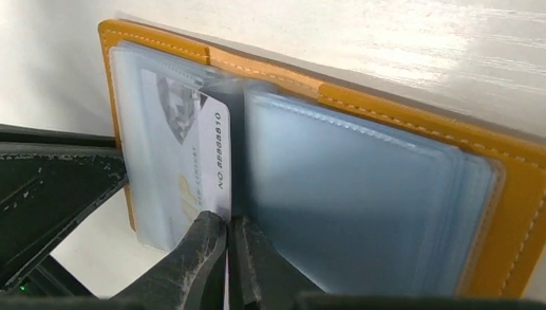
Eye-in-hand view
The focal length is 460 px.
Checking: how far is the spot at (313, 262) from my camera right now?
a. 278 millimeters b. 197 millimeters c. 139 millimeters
c.
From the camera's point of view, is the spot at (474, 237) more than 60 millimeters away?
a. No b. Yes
b.
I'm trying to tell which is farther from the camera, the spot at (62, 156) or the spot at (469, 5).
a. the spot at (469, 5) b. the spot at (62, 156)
b.
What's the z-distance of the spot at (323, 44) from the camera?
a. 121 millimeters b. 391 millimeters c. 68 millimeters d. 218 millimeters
a.
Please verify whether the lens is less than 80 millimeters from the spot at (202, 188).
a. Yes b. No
b.
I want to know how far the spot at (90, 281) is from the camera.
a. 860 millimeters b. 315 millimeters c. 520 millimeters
b.
